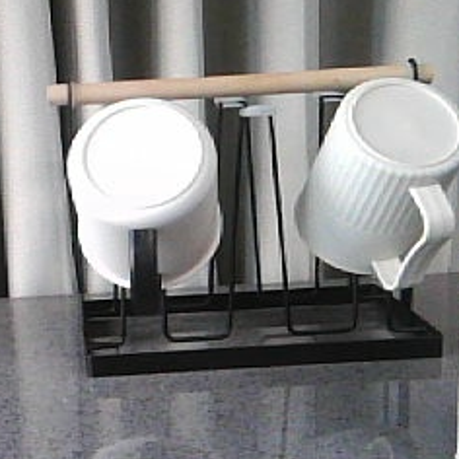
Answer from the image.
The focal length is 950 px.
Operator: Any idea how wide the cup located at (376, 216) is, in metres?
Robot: 0.083 metres.
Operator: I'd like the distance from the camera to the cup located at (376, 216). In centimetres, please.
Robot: 55.3 centimetres.
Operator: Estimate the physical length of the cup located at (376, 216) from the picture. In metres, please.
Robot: 0.118 metres.
